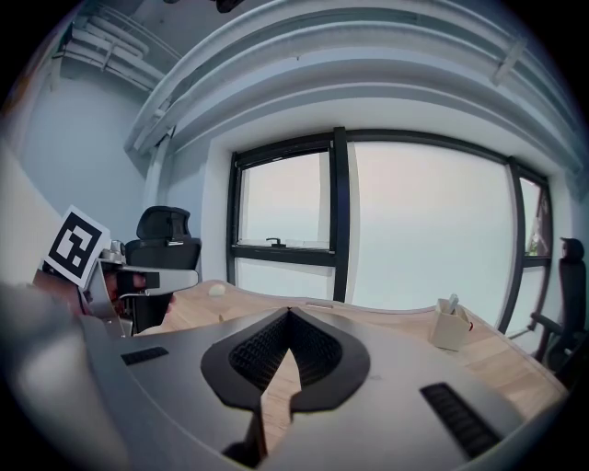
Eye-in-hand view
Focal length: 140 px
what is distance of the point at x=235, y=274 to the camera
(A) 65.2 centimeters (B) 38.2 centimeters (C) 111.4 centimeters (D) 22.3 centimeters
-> C
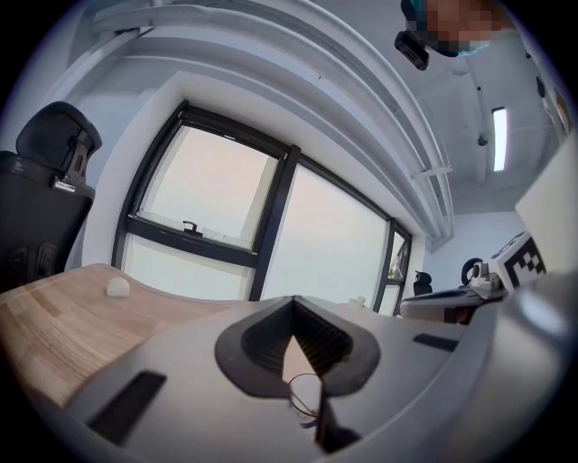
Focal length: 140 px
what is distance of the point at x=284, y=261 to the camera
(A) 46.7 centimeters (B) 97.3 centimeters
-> B
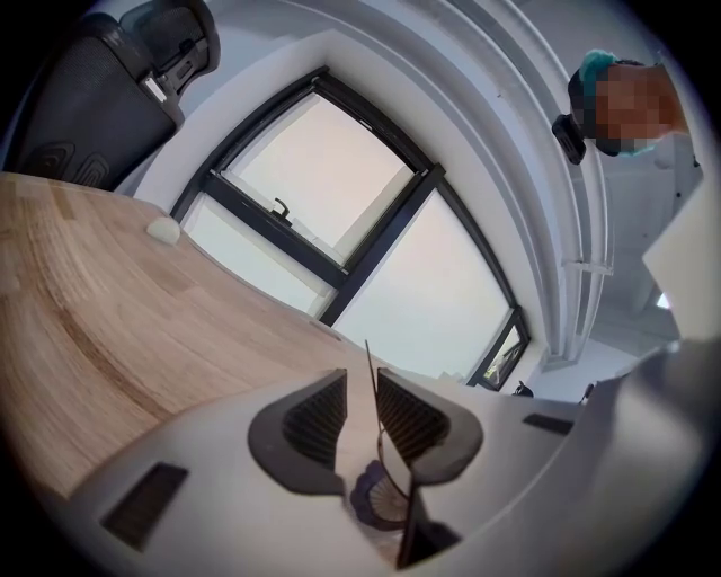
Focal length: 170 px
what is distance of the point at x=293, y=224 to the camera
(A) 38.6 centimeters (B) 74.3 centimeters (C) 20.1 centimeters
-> B
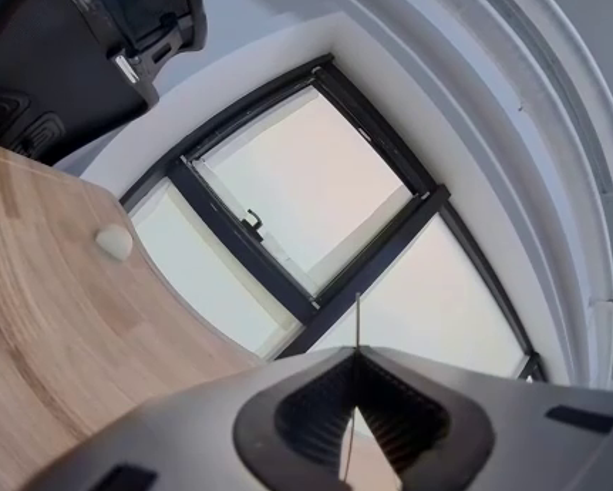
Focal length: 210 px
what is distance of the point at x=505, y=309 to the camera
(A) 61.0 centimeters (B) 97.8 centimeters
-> B
